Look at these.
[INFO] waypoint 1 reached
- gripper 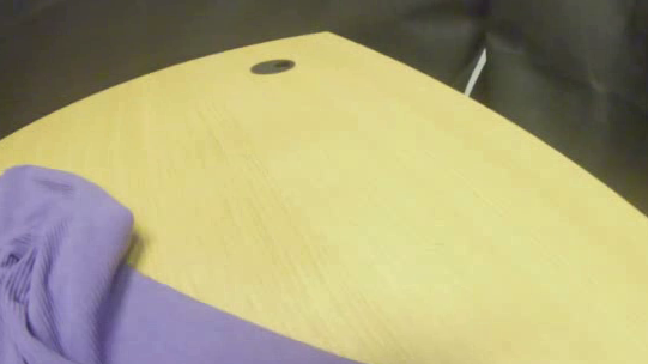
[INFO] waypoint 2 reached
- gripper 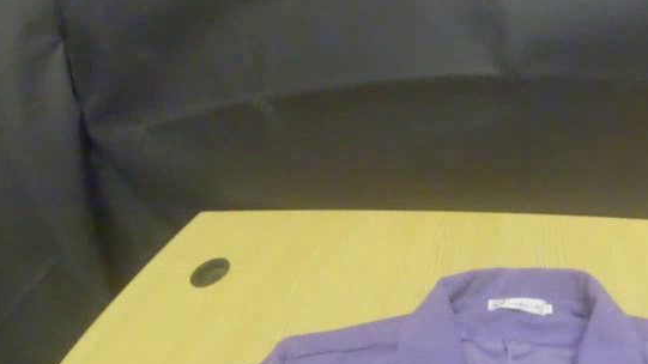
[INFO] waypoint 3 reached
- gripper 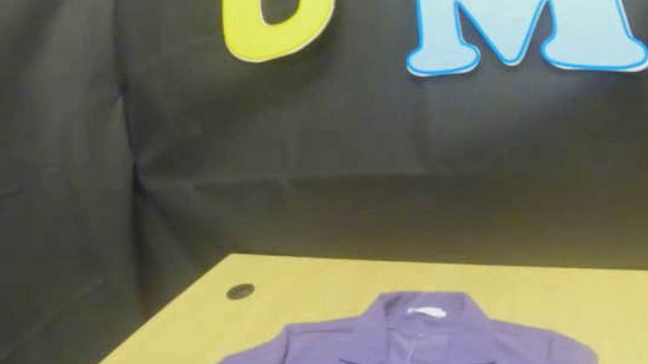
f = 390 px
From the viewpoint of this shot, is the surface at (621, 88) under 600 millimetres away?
yes

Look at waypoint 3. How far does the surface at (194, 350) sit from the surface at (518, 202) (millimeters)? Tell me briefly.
Straight line: 564 millimetres.

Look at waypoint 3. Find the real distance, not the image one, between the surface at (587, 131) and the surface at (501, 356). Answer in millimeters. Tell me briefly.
The distance is about 372 millimetres.

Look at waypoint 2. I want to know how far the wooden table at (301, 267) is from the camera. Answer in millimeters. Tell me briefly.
About 418 millimetres.

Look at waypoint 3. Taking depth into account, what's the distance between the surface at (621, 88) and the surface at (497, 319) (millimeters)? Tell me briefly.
The distance is about 415 millimetres.

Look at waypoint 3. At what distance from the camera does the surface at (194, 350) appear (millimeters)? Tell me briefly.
Maybe 517 millimetres.

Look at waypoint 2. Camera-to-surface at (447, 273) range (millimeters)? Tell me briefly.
Approximately 345 millimetres.

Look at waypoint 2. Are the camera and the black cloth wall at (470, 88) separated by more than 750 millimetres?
no

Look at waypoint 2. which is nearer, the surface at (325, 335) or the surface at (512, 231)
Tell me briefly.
The surface at (325, 335), I think.

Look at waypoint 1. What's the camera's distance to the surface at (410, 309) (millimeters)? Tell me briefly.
Around 177 millimetres.

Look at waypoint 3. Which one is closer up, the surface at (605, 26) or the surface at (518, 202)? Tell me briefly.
The surface at (605, 26) is the nearer one.

